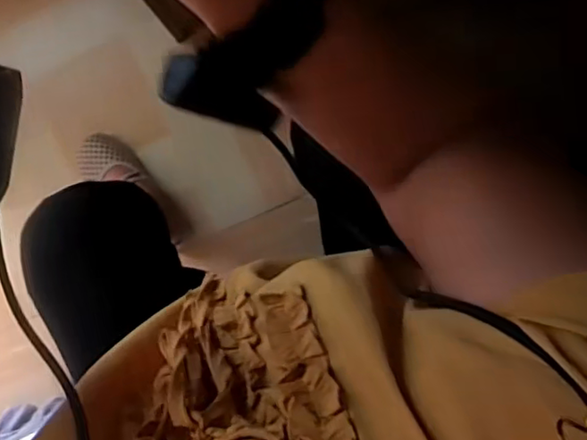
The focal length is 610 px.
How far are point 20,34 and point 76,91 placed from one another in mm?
150

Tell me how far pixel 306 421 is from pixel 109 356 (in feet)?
0.518

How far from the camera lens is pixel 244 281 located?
19.12 inches

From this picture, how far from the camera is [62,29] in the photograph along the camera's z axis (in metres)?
1.109

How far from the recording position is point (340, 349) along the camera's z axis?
31.7cm

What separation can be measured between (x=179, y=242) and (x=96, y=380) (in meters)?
0.720

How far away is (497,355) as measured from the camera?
241mm

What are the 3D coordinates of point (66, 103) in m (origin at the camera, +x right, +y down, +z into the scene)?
(-0.442, -0.224, 1.123)

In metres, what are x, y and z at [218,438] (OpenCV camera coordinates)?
(-0.036, 0.099, 0.278)

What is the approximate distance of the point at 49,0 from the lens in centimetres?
110.0

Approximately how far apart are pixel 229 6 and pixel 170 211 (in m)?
0.831

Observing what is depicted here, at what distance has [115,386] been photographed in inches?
14.19

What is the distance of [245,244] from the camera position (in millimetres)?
1036

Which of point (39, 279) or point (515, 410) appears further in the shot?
point (39, 279)

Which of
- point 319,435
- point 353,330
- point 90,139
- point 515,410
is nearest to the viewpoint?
point 515,410

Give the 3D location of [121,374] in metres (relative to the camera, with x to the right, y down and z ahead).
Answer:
(-0.108, 0.096, 0.369)

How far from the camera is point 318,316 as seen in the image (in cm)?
35.2

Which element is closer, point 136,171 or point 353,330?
point 353,330

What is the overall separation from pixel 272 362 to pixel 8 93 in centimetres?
20.0

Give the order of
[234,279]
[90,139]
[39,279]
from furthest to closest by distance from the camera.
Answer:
[90,139], [39,279], [234,279]

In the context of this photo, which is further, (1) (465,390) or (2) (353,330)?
(2) (353,330)

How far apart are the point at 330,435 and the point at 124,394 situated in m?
0.144

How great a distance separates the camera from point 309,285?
378 millimetres
